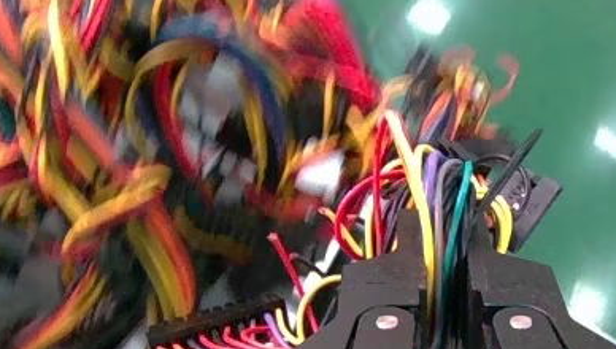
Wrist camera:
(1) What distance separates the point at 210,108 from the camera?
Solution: About 278 millimeters
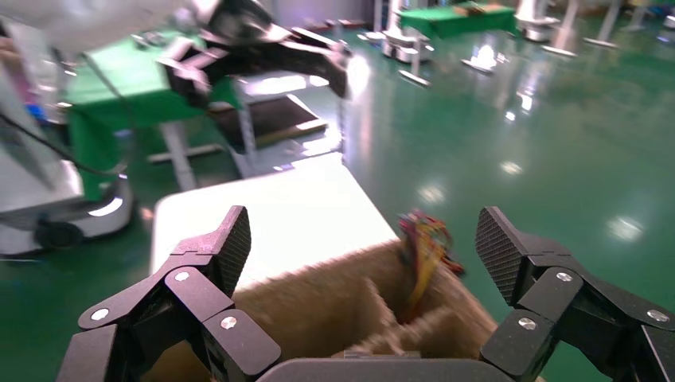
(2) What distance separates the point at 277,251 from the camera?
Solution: About 837 millimeters
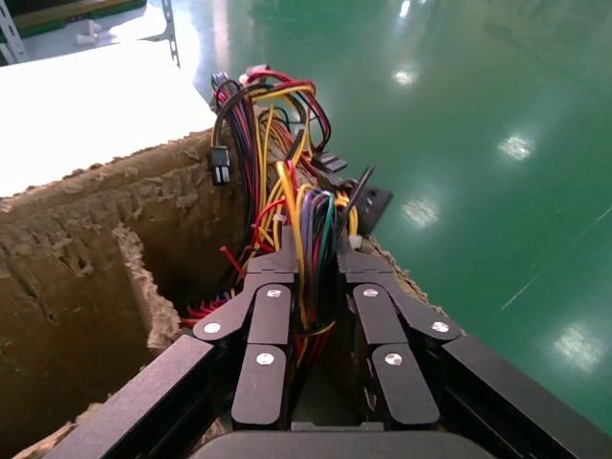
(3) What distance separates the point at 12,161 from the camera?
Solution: About 572 millimeters
